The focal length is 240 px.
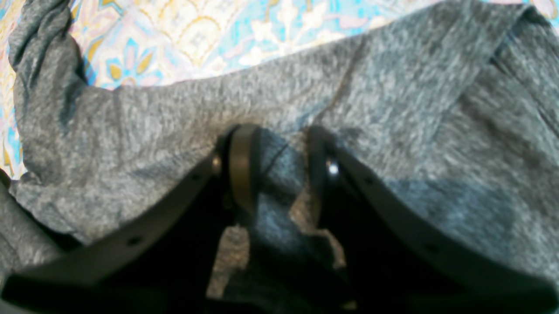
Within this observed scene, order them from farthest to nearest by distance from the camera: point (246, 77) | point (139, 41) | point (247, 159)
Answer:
point (139, 41)
point (246, 77)
point (247, 159)

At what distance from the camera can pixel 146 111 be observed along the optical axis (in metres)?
0.139

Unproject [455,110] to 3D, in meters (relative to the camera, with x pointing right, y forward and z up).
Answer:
(0.069, 0.093, 0.019)

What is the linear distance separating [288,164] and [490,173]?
79 millimetres

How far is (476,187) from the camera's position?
9.1cm

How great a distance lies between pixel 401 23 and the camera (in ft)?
0.334

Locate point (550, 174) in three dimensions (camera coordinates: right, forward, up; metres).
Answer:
(0.102, 0.088, -0.007)

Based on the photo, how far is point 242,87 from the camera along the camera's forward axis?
12.3 centimetres

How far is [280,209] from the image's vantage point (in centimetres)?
10.3

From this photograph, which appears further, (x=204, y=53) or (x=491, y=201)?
(x=204, y=53)

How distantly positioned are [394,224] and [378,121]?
52 mm

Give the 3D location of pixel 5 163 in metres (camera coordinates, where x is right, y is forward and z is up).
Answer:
(-0.282, 0.241, -0.007)

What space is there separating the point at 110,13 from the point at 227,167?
0.719ft

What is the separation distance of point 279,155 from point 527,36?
0.110 meters

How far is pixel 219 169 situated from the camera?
8.5 cm

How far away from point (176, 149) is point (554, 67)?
0.563 feet

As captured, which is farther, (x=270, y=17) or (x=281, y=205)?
(x=270, y=17)

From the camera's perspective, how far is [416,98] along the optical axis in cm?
9.7

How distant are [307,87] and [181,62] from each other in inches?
4.05

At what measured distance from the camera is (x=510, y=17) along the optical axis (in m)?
0.088

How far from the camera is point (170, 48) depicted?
17.3 centimetres

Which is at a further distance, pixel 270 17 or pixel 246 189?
pixel 270 17

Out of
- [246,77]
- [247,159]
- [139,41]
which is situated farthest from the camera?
[139,41]
